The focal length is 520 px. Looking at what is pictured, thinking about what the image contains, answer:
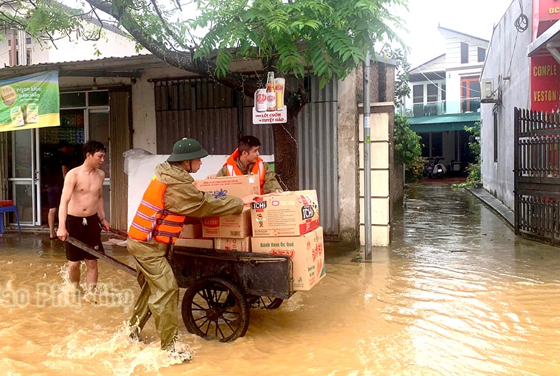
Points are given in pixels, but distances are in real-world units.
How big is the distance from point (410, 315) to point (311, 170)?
4151mm

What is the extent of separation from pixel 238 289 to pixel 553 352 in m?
2.58

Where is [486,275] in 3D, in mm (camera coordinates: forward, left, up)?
(6660, -2619, -1113)

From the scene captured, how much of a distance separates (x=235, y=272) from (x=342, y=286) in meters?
2.25

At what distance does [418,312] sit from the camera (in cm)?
521

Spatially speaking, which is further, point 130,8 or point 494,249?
point 494,249

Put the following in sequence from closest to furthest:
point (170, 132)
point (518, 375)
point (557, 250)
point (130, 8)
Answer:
point (518, 375) → point (130, 8) → point (557, 250) → point (170, 132)

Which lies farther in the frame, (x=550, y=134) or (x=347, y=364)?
(x=550, y=134)

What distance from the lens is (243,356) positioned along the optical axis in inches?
165

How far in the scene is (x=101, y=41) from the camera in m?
16.2

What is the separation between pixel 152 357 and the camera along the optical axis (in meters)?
4.05

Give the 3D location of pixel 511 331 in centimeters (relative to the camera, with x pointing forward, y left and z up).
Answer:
(465, -206, -127)

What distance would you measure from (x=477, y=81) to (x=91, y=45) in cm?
2130

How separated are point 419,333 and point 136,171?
5.74 metres

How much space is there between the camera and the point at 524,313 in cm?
513

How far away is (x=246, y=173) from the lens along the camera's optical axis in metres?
5.66

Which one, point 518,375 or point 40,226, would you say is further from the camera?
point 40,226

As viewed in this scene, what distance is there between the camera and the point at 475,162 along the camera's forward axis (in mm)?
30607

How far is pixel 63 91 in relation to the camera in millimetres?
10383

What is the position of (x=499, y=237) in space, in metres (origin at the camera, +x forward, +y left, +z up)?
(9.50, -3.97, -0.89)

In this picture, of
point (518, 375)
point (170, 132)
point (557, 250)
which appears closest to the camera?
point (518, 375)

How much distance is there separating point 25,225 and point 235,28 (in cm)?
736

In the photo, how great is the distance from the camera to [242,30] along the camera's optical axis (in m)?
5.92
